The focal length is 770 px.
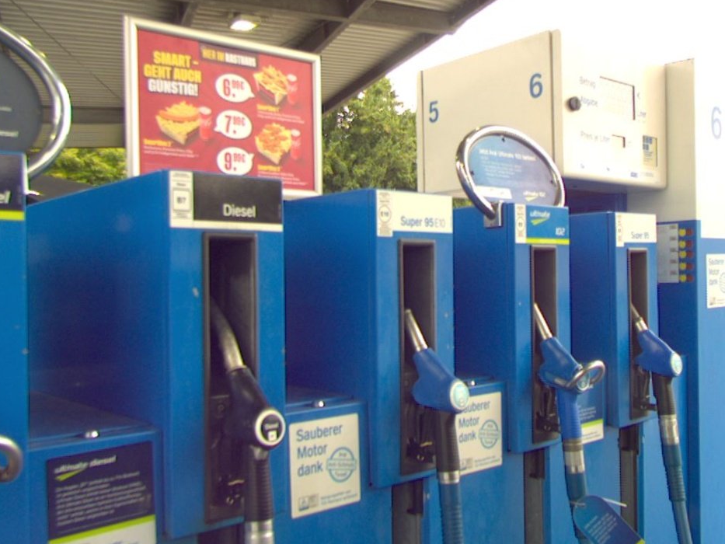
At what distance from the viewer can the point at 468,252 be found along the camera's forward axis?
1.72 metres

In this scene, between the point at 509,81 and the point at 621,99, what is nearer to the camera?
the point at 621,99

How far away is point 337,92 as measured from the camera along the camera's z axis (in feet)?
5.29

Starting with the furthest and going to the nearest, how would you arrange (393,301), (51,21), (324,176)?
(393,301) > (324,176) > (51,21)

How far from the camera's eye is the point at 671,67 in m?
2.14

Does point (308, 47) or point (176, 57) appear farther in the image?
point (308, 47)

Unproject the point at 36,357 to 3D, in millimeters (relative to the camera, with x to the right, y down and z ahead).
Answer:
(-961, 243, 2301)

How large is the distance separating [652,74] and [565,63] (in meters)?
0.37

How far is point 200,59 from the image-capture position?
138cm

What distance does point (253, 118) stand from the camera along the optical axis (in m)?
1.48

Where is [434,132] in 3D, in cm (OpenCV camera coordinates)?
(21, -39, 223)

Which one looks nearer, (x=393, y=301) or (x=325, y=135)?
(x=325, y=135)

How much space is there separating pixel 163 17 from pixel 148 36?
1.8 inches

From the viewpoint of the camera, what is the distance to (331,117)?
5.51 ft

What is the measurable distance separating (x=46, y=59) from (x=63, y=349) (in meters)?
1.39

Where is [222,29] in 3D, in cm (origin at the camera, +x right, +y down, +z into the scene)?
(-24, -40, 133)

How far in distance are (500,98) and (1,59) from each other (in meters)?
1.28

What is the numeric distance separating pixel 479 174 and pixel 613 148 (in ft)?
1.09

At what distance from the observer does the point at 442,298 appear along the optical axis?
78.2 inches

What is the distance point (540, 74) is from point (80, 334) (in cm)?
150

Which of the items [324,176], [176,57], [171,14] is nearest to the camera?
[176,57]

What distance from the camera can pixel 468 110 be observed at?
7.16 feet

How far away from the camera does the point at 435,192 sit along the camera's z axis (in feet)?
5.10
